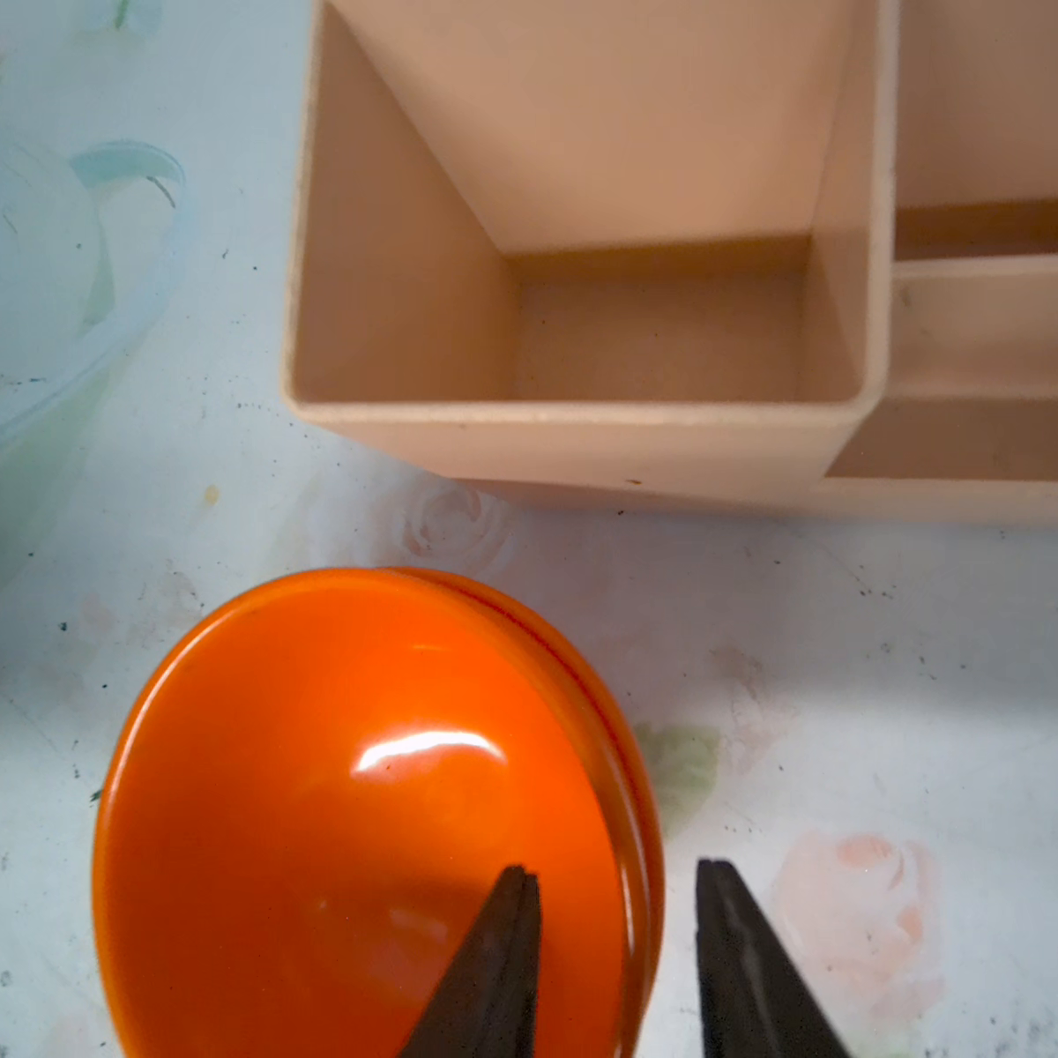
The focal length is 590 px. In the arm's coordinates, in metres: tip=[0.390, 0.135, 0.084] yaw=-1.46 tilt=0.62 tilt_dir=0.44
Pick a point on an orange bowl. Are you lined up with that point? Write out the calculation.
Orange bowl: at (372, 740)
Where the gripper would land if lowered straight down: (656, 767)
Offset right in the image ≈ -0.056 m
Offset up in the image ≈ 0.013 m
Image right, in the arm's axes = (cos(yaw), sin(yaw)) = (cos(-1.46), sin(-1.46)) = (0.111, -0.994)
Image up, in the arm's axes = (-sin(yaw), cos(yaw)) = (0.994, 0.111)
Move = offset right × image right + offset up × image up = -0.056 × (0.111, -0.994) + 0.013 × (0.994, 0.111) = (0.007, 0.057) m
New position = tip + move = (0.390, 0.135) + (0.007, 0.057) = (0.397, 0.192) m
Length of the move = √(0.007² + 0.057²) = 0.057 m
Lined up (within 0.02 m)? 0.057 ≥ 0.02, so no
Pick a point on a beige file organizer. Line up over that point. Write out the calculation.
Beige file organizer: at (1001, 262)
Where the gripper would land if lowered straight down: (656, 767)
Offset right in the image ≈ 0.067 m
Offset up in the image ≈ 0.094 m
Image right, in the arm's axes = (cos(yaw), sin(yaw)) = (cos(-1.46), sin(-1.46)) = (0.111, -0.994)
Image up, in the arm's axes = (-sin(yaw), cos(yaw)) = (0.994, 0.111)
Move = offset right × image right + offset up × image up = 0.067 × (0.111, -0.994) + 0.094 × (0.994, 0.111) = (0.101, -0.056) m
New position = tip + move = (0.390, 0.135) + (0.101, -0.056) = (0.491, 0.079) m
Length of the move = √(0.101² + (-0.056)²) = 0.115 m
Lined up before moving (within 0.02 m)? 0.115 ≥ 0.02, so no
